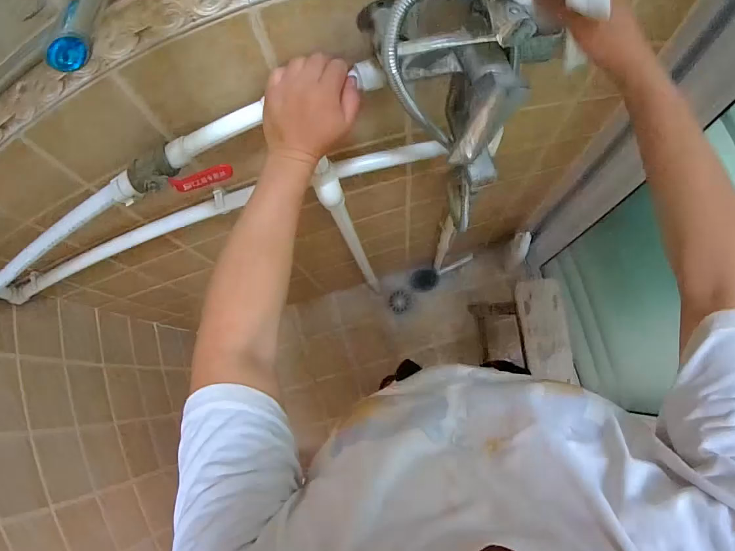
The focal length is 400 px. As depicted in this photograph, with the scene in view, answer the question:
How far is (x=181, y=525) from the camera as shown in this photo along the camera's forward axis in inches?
8.37

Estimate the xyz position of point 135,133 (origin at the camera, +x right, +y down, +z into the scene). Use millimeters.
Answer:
(-288, -166, 407)

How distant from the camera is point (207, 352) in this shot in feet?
1.043

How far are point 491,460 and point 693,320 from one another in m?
0.201

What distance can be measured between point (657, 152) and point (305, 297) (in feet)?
4.006

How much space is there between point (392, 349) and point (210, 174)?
1085 millimetres

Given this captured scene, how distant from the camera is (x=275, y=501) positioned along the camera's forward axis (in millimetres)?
237

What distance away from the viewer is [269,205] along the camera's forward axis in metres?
0.371

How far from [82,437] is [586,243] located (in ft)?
4.474

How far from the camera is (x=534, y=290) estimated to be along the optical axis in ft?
3.151

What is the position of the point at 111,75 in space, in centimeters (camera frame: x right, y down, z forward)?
(-26.3, -19.1, 30.3)

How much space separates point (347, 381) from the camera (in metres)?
1.368

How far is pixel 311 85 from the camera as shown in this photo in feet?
1.193

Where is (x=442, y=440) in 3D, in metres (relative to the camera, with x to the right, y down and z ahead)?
(0.051, 0.121, 0.271)

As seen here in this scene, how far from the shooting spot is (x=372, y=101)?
52.1 cm

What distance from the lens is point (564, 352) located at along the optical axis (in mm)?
933
